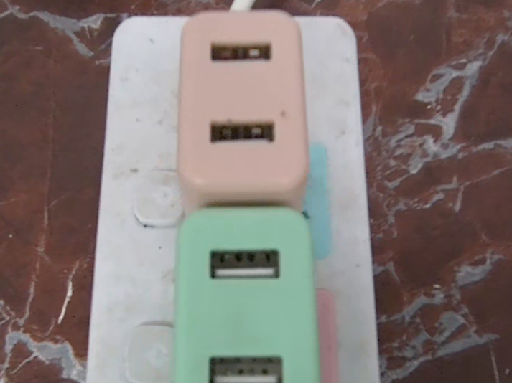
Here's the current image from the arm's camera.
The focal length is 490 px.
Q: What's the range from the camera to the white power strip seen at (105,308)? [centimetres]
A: 13.3cm
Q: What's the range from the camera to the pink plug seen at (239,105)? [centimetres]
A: 9.7cm
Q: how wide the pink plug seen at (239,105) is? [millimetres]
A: 25mm
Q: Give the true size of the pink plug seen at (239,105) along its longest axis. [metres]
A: 0.040m
